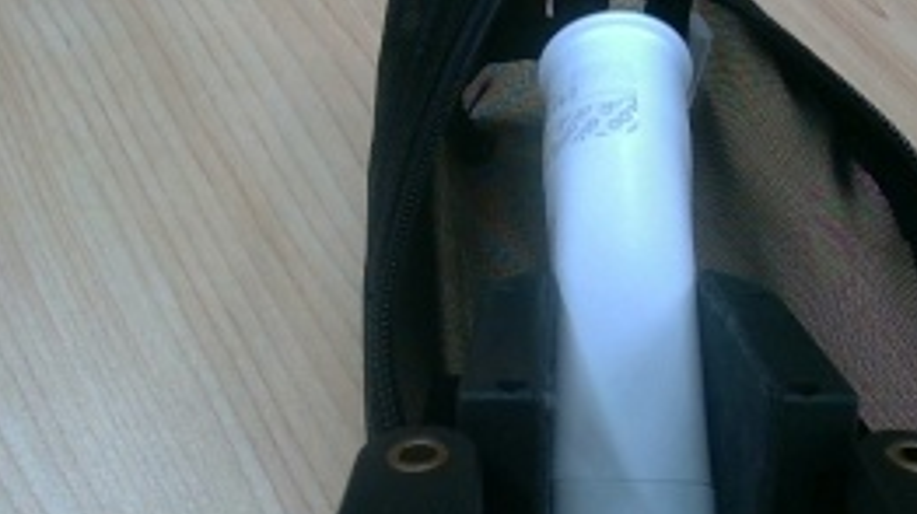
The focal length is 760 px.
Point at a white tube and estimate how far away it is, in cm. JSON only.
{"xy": [635, 494], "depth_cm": 9.0}
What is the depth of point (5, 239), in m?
0.180
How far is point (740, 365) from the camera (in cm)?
8.4
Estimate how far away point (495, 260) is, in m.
0.188
